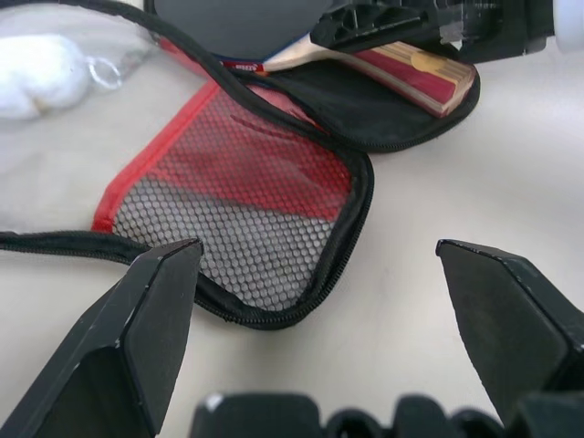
The camera is separated from the spot at pixel column 246, row 266 by 16 cm.
As for the spot at pixel column 171, row 384 and the spot at pixel column 297, row 274, the farther away is the spot at pixel column 297, row 274.
The camera depth at the spot at pixel column 378, row 200 is 18 cm.
In camera coordinates, the spot at pixel column 336, row 365 has a depth of 14 cm.
The photo places the spot at pixel column 276, row 359 at a depth of 14 cm.
The spot at pixel column 168, row 113 lies at roughly 22 cm from the camera.
